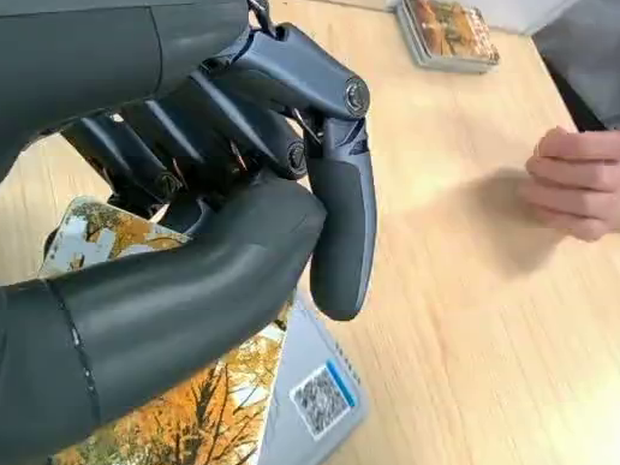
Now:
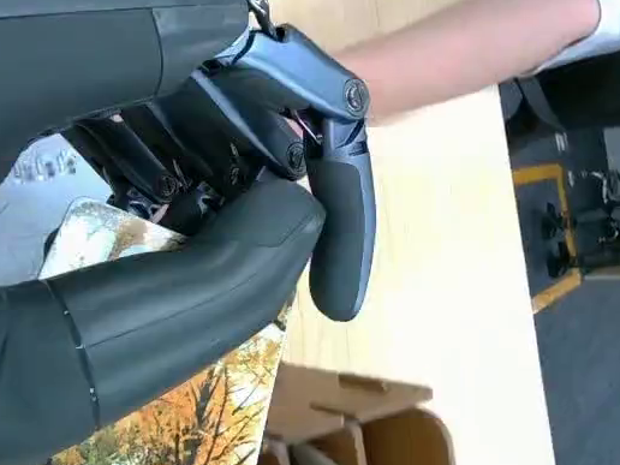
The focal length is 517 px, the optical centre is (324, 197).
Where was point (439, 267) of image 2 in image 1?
[606, 388]
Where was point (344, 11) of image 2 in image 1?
[438, 143]
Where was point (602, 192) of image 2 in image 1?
out of view
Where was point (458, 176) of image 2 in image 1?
[593, 279]
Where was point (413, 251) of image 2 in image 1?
[575, 377]
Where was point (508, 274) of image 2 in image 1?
out of view
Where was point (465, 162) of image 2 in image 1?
[595, 263]
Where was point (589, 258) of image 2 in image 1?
out of view
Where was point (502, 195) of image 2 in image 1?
out of view
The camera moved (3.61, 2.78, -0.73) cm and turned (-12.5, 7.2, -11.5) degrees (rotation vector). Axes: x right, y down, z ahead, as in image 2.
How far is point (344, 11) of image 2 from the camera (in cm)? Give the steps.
Match in image 1: (438, 143)
Lens distortion: small
Corrected for the turn = (438, 143) rotated by (12.5, -7.2, 11.5) degrees = (395, 46)
Parallax in x = 395 - 344 = 51 px
Pixels from centre = 395 - 324 = 71 px
Depth = (focal length × move right - pixels from centre × move ahead) / parallax = (517 × 3.61 - 71 × (-0.73)) / 51 = (1866.37 - (-51.83)) / 51 = 1918.2 / 51 = 37.6 cm
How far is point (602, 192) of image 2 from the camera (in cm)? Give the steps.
Match in image 1: out of view, so can't triangulate
Depth by eye ≈ 184.9 cm
